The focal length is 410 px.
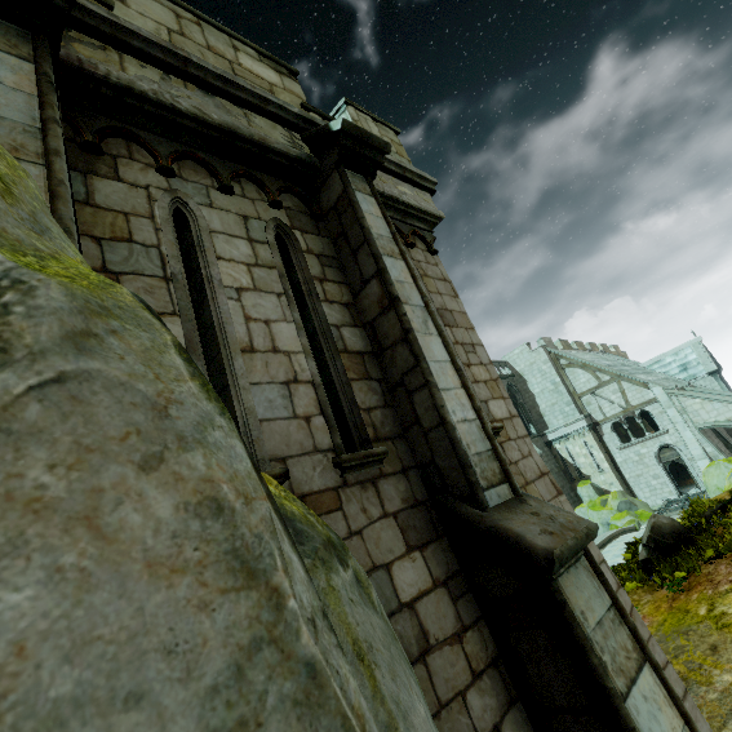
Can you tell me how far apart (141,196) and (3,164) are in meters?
2.45

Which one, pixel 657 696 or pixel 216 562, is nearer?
pixel 216 562

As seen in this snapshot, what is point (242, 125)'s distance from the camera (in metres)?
4.27

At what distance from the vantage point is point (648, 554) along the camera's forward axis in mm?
11150

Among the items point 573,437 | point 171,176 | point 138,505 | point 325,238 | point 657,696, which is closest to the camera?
point 138,505

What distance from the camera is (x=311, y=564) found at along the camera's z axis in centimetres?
159

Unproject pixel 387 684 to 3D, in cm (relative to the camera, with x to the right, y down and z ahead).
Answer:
(8, 114, 149)

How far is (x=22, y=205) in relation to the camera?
109 centimetres

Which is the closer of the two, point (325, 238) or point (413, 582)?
point (413, 582)

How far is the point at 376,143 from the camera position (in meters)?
4.74

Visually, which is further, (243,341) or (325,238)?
(325,238)

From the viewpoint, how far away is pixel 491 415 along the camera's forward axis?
4.90 metres

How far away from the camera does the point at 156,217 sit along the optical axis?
328cm

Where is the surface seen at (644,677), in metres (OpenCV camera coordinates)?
(1.93, 2.15, 2.84)

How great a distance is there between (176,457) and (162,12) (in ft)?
18.4

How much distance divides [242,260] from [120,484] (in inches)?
126

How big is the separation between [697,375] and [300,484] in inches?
1658

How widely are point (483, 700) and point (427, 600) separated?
2.31 ft

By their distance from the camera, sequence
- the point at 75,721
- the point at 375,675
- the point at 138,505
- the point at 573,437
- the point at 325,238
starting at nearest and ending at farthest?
1. the point at 75,721
2. the point at 138,505
3. the point at 375,675
4. the point at 325,238
5. the point at 573,437

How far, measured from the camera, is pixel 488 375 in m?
5.36

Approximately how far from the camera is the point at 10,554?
1.89 feet

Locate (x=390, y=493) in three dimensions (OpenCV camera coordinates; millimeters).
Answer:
(204, 1038, 3366)

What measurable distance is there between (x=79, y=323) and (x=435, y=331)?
3575 mm
